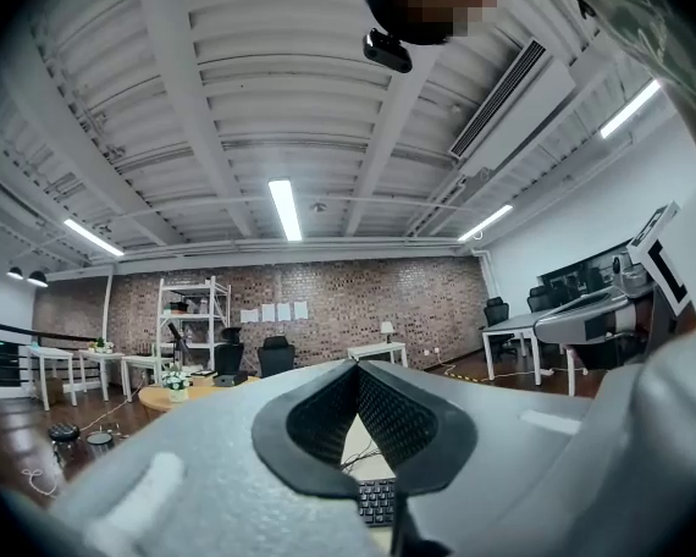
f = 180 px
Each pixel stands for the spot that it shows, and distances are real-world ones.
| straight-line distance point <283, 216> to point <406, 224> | 2.5 m |
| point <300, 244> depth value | 3.0 m |
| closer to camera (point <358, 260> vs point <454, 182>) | point <454, 182> |
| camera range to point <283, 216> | 1.9 m |
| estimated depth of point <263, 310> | 2.9 m |
